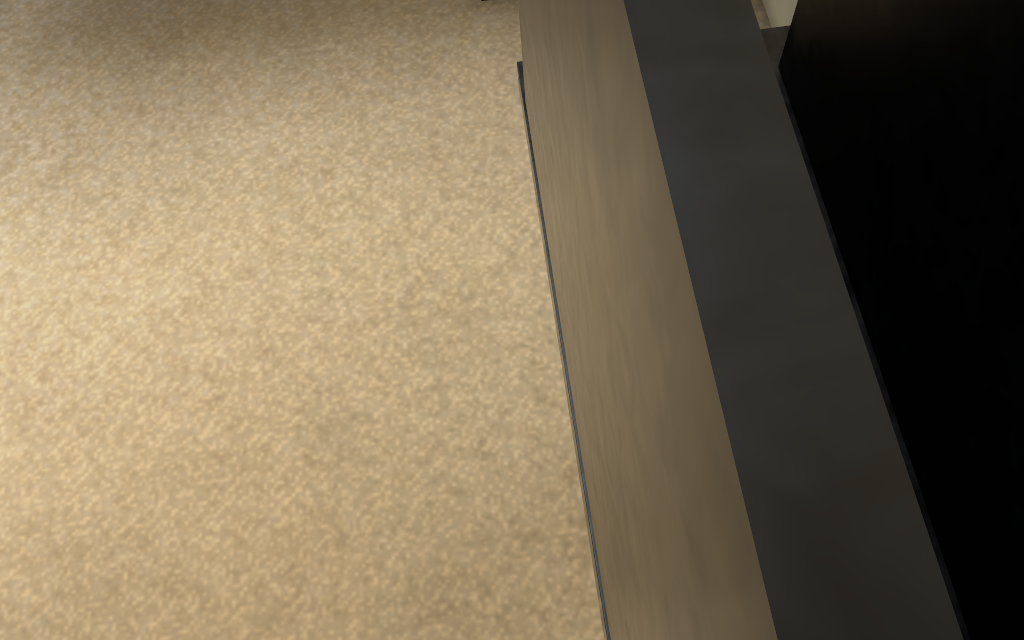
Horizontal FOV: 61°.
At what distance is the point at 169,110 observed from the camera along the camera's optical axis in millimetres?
1863

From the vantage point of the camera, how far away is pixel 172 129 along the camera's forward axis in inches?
72.41

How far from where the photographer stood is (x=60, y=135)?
72.88 inches

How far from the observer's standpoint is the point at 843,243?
4.728 ft

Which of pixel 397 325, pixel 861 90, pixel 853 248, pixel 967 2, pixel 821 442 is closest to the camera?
pixel 821 442

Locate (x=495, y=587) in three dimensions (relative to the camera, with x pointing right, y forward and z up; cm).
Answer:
(-2.6, 137.6, -42.1)

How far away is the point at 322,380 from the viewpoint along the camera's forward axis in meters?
1.556

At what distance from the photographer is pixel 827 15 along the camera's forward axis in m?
1.383

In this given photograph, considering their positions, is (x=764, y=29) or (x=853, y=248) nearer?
(x=853, y=248)

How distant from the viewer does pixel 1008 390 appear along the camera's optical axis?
3.306ft

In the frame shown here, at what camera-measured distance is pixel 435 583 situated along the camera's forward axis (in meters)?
1.385

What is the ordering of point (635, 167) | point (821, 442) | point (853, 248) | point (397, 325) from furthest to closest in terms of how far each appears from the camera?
point (397, 325) > point (853, 248) > point (635, 167) > point (821, 442)

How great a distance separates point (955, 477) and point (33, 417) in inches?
58.97

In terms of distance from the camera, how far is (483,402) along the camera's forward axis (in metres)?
1.518

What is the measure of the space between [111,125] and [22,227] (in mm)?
283

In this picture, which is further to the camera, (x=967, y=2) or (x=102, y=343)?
(x=102, y=343)

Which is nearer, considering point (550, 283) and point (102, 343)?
point (550, 283)

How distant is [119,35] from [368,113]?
64.0 cm

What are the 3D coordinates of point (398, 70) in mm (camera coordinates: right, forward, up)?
(-243, 1874, 535)

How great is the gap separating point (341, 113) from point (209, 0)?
1.590 feet

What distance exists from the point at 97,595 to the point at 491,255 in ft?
2.890

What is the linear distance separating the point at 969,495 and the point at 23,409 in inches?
60.37

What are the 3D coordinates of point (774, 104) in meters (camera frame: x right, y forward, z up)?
(0.118, 0.393, 0.097)
